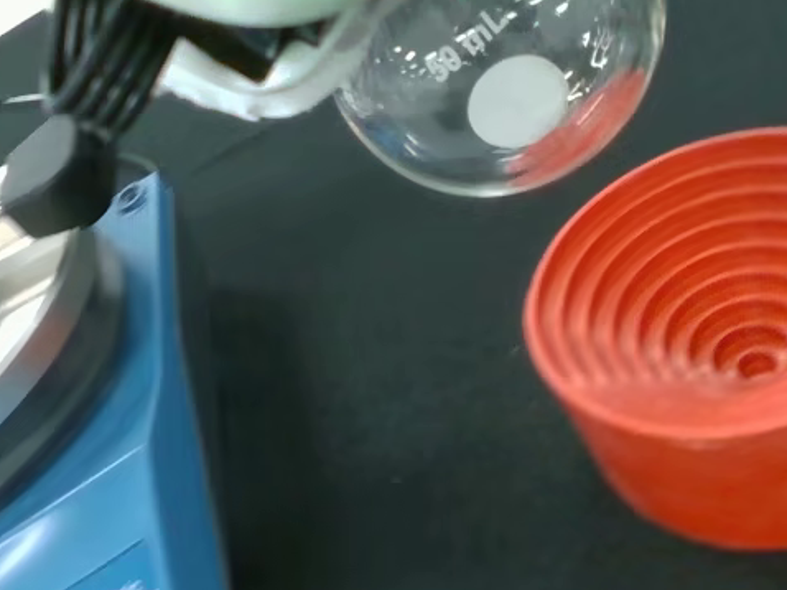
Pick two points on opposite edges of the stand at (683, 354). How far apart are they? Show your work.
True size ≈ 10.2 cm
Endpoints: (683, 147), (683, 536)
Apparent size = 536 - 147 = 389 px
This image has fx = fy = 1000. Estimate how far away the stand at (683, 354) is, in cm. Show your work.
Distance from the camera = focal length * true size / apparent size = 1000 * 10.2 / 389 = 26.2 cm
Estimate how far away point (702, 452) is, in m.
0.215
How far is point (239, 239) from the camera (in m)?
0.444
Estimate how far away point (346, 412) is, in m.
0.344
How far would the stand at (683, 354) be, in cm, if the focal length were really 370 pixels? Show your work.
Distance from the camera = focal length * true size / apparent size = 370 * 10.2 / 389 = 9.7 cm
